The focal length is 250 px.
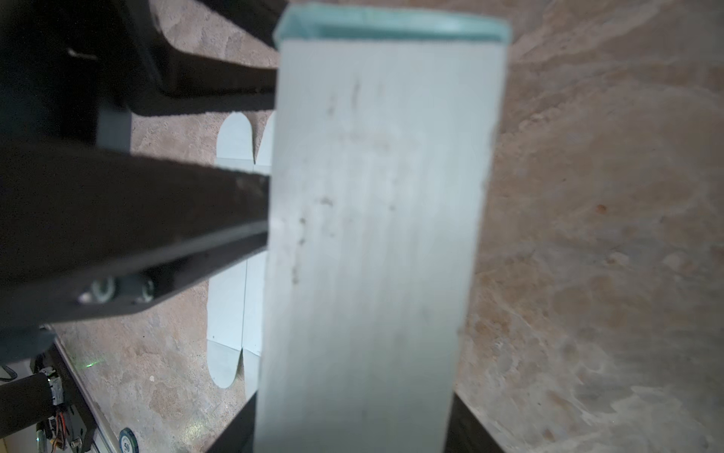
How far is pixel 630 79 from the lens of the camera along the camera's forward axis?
105 millimetres

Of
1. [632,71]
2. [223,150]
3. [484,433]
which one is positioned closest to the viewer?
[484,433]

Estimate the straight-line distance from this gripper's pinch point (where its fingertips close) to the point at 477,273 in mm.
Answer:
87

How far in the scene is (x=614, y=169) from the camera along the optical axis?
0.356 ft

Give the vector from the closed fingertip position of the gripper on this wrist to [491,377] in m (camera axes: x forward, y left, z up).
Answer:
(0.039, -0.076, -0.015)

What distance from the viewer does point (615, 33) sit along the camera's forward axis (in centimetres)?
10.6

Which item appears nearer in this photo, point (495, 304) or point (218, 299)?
point (495, 304)

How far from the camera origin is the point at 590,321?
0.115 metres

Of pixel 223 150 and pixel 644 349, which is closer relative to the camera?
pixel 644 349

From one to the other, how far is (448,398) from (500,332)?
0.104 meters

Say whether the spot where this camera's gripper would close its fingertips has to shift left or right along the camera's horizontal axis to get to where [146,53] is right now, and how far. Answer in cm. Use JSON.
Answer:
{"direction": "left", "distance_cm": 5.8}

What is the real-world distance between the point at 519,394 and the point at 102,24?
0.203 metres

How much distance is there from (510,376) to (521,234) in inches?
2.65

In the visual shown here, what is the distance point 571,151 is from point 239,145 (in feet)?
0.696

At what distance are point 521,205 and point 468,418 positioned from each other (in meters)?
0.097

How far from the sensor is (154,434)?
11.38 inches

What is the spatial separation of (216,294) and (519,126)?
0.802 ft

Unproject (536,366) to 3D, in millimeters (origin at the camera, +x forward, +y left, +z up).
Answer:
(124, -92, -56)

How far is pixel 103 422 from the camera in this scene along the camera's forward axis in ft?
1.126

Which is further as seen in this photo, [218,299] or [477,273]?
[218,299]

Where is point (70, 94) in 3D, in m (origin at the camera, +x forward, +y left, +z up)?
(0.072, 0.078, 0.040)

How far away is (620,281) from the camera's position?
10.9cm

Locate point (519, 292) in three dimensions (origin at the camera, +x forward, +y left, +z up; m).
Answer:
(0.126, -0.085, -0.022)

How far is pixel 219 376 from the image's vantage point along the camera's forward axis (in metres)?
0.231

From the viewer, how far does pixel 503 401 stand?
131 mm

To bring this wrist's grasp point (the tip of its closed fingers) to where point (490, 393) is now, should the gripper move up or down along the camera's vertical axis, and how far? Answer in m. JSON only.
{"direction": "down", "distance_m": 0.023}

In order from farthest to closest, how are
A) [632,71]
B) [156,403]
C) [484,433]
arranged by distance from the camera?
1. [156,403]
2. [632,71]
3. [484,433]
